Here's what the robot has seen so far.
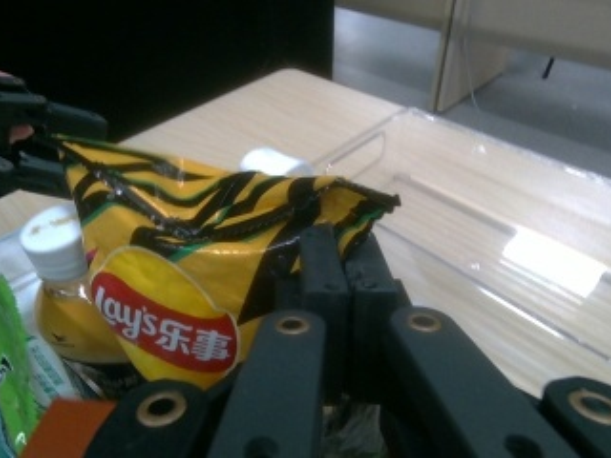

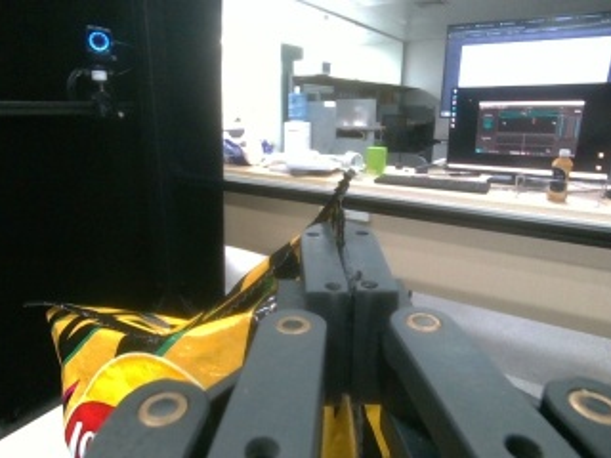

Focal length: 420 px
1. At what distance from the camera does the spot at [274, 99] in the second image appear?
Around 440.1 cm
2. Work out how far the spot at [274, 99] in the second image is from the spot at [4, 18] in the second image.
Around 341.7 cm
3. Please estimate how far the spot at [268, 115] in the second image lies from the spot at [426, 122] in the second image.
Around 169.1 cm
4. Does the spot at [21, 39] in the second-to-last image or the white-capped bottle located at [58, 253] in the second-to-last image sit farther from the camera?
The spot at [21, 39] in the second-to-last image
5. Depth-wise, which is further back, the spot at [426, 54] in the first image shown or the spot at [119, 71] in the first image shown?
The spot at [426, 54] in the first image shown
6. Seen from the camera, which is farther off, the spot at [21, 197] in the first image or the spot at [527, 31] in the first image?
The spot at [527, 31] in the first image
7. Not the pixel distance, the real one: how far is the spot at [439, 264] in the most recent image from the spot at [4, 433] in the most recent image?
Around 154.9 cm
